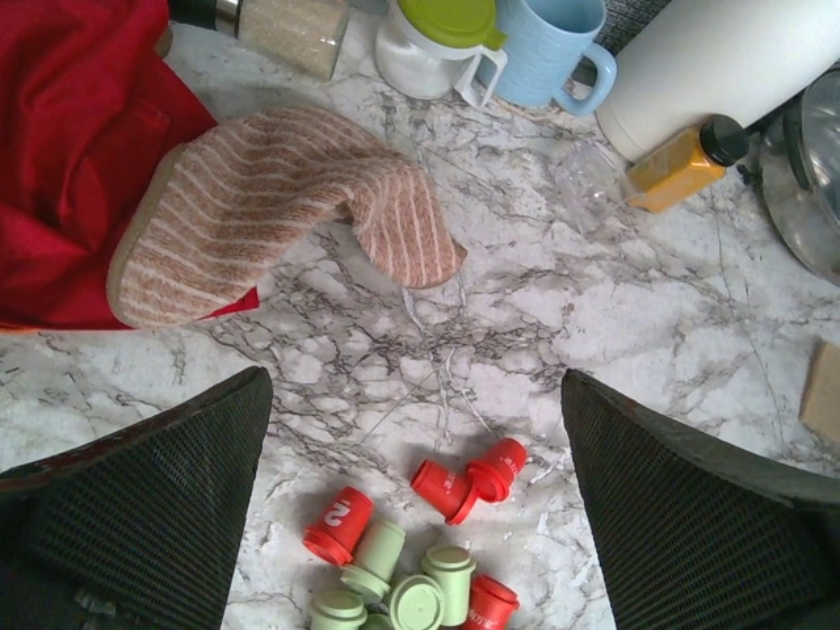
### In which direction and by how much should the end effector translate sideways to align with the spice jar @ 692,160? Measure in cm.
Right by 24.6 cm

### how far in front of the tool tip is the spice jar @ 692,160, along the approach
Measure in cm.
31.0 cm

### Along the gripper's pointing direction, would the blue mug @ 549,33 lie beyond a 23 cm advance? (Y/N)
Y

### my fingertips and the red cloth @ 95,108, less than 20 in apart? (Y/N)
Y

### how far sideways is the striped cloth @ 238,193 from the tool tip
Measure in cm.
Left by 11.0 cm

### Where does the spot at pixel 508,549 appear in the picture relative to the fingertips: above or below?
Below

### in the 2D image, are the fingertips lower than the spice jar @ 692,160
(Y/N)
Y

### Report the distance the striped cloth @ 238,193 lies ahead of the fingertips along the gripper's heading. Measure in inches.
7.4 in

